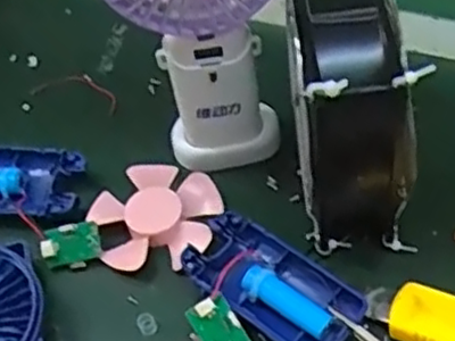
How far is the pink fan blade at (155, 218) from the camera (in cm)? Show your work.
Endpoints: (87, 212), (223, 212)
True span ≈ 7.5 cm
Apparent span = 223 - 87 = 136 px
Focal length ≈ 760 px
Depth = focal length · true span / apparent span = 760 · 7.5 / 136 = 41.9 cm
